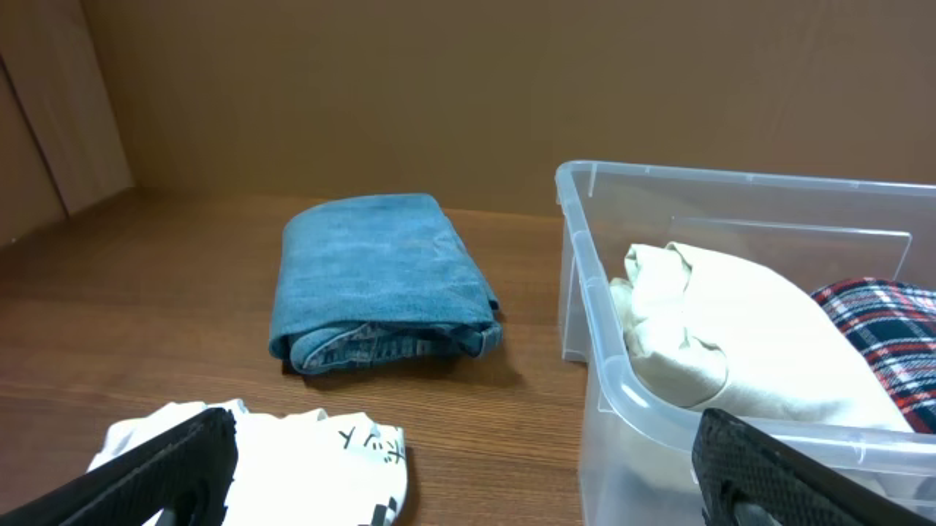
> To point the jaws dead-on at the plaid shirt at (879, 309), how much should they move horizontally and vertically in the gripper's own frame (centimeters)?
29 right, then 10 down
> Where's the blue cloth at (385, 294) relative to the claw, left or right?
left
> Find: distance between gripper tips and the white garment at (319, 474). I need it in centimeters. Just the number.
18
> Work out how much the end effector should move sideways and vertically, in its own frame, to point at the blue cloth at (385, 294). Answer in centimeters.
6 left, then 11 down
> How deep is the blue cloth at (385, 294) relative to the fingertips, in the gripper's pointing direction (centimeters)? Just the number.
24
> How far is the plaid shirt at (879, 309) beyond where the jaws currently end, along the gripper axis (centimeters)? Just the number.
22
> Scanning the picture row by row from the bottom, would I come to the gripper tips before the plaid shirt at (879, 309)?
yes
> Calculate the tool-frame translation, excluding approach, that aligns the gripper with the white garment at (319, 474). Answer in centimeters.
8 left, then 13 down
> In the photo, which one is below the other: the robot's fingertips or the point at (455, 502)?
the point at (455, 502)
